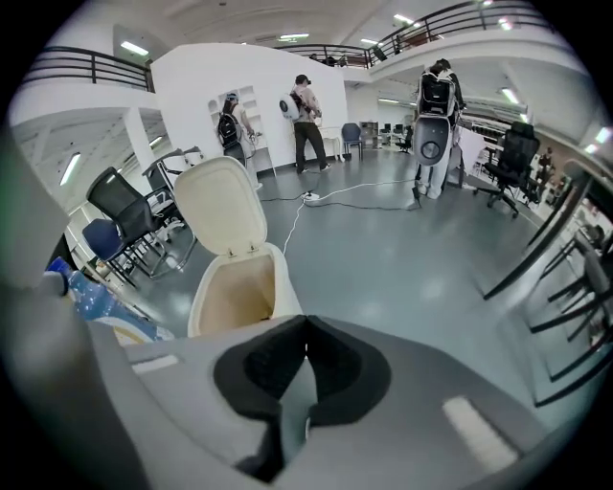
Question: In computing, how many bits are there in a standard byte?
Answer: Eight bits

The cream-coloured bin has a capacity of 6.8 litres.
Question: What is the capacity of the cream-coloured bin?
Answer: 6.8 litres

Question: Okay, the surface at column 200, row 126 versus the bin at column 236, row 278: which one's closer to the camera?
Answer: The bin at column 236, row 278.

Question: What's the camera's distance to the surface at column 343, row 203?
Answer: 1.38 m.

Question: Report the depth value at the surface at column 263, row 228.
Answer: 0.36 m.

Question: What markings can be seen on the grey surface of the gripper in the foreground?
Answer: There is a pale, whitish strip on each side of the grey surface.

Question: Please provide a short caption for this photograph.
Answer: Three people stand in a bright indoor workspace, seen through a fisheye lens above a gripper.

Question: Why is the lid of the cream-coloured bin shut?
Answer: It is not shut; the lid is open.

